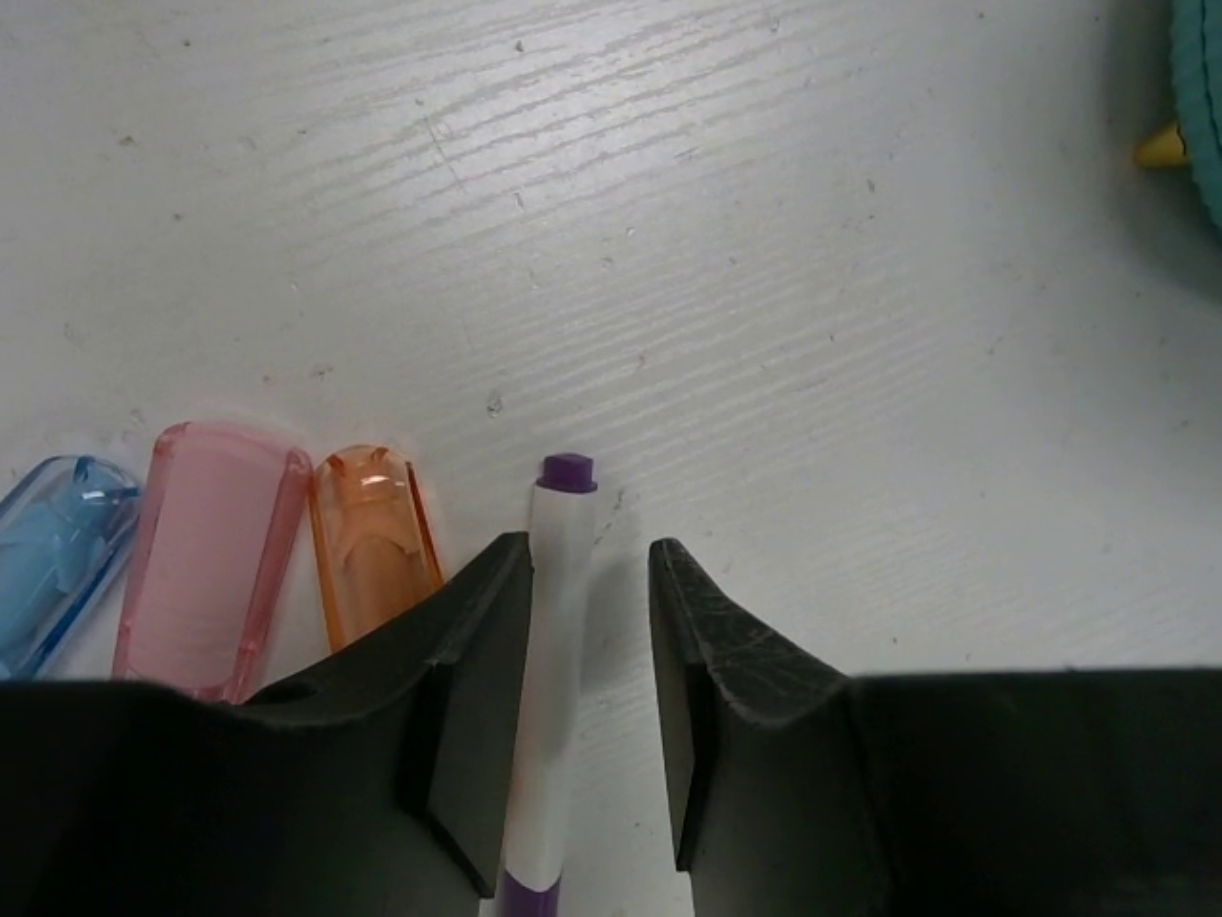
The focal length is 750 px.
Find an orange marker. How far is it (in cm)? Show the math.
Location: (373, 545)
Endpoints: (315, 553), (430, 533)
Size in pixels = sqrt((430 - 315)**2 + (553 - 533)**2) = 117 px
Physical size ~ 2.2 cm
Distance = focal length * physical size / size in pixels = 750 * 2.2 / 117 = 14.1 cm
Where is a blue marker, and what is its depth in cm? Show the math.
Location: (48, 554)
Endpoints: (71, 455), (71, 633)
Size in pixels = 633 - 455 = 178 px
Physical size ~ 3.4 cm
Distance = focal length * physical size / size in pixels = 750 * 3.4 / 178 = 14.3 cm
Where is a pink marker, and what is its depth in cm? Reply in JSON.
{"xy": [207, 554], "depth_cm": 13.8}
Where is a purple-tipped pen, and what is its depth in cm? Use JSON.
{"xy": [554, 660], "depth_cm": 16.2}
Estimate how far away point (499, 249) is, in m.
0.15
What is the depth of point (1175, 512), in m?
0.19
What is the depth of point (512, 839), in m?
0.17
